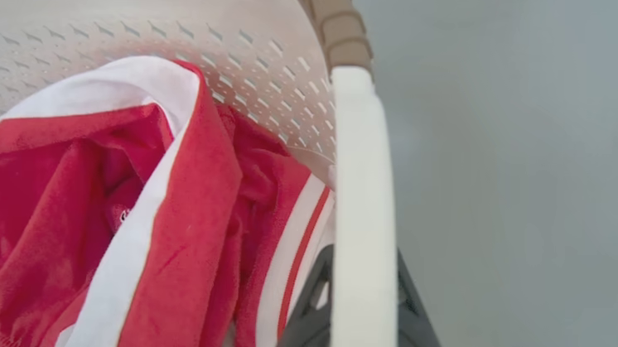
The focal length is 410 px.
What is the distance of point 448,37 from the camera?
15.45 inches

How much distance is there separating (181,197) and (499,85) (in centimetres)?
31.5

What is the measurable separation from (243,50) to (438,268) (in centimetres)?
24.3

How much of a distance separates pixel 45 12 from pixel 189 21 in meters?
0.064

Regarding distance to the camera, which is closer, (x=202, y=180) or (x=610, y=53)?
(x=202, y=180)

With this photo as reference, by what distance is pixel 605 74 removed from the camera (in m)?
0.338

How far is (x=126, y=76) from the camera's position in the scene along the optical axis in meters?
0.190

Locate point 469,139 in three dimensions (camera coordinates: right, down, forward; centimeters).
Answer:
(14.2, -3.1, 35.1)

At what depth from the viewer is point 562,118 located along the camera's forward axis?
0.336m

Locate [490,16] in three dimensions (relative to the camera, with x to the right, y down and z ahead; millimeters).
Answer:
(175, -151, 389)

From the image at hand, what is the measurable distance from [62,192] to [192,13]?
0.094 metres

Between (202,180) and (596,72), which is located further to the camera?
(596,72)

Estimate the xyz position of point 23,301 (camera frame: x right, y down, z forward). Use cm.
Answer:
(-12.3, 5.6, 18.0)

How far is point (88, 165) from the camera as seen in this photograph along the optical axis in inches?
7.57

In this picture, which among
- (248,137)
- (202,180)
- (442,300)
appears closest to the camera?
(202,180)

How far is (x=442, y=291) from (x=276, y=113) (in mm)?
216

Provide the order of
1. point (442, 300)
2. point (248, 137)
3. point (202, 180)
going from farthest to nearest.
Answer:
point (442, 300), point (248, 137), point (202, 180)

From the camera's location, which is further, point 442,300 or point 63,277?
point 442,300

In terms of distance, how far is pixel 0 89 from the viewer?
22.5 centimetres

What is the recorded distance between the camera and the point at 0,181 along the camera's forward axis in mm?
188

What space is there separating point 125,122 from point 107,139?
0.45 inches

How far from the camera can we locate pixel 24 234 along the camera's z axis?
178mm

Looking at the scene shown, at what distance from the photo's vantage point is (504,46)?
37.6cm
